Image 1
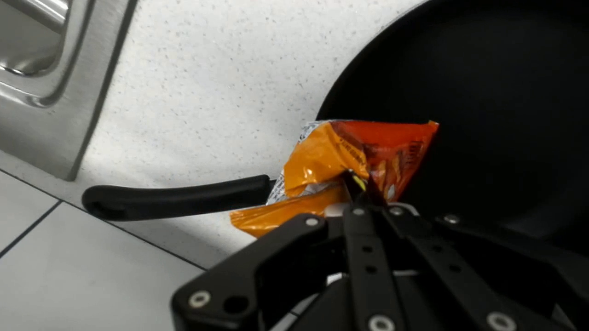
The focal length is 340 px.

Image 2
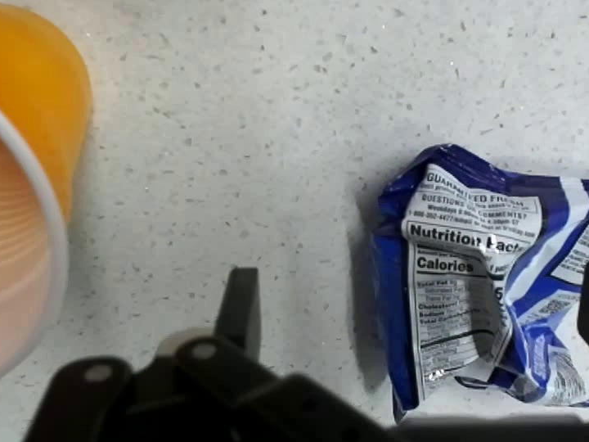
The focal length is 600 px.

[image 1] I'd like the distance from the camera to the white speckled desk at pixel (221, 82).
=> 30.0 cm or so.
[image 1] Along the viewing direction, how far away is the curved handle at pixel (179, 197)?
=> The curved handle at pixel (179, 197) sits about 26.6 cm away.
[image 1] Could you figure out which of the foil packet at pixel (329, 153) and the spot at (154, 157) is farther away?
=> The spot at (154, 157), by depth.
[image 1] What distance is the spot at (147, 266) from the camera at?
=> 40.1 cm.
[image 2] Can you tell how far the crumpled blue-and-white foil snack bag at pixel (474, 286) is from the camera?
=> Maybe 23.8 cm.
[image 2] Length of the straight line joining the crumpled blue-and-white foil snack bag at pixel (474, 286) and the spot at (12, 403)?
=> My estimate is 23.0 cm.
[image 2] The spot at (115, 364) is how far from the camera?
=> Estimated at 10.9 cm.
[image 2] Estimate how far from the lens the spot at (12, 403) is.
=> It's roughly 30.0 cm from the lens.
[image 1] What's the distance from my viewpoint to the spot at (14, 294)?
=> Somewhere near 30.6 cm.
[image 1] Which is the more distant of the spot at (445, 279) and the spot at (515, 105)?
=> My answer is the spot at (515, 105).
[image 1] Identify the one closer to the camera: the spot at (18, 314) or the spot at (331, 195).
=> The spot at (331, 195) is nearer.
